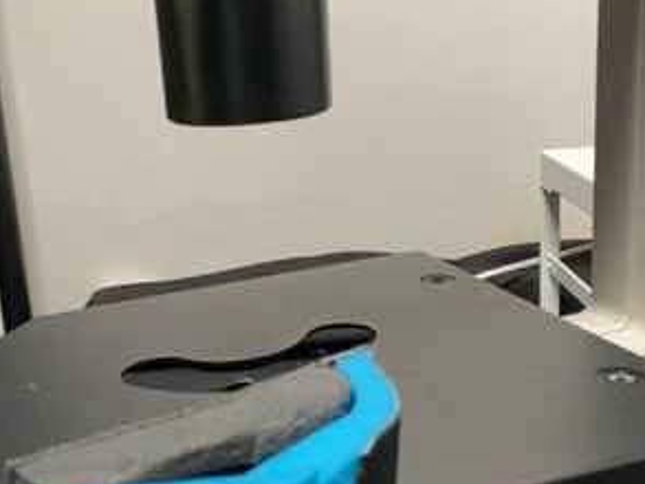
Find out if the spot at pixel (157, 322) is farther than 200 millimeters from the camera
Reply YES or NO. YES
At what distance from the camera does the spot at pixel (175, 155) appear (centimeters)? about 91.7 centimeters
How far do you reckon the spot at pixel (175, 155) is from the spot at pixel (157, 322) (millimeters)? about 596 millimeters
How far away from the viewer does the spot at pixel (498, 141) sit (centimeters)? about 97.8 centimeters
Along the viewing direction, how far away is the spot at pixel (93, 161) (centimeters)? about 90.0 centimeters
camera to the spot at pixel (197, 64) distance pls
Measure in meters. about 0.232 meters
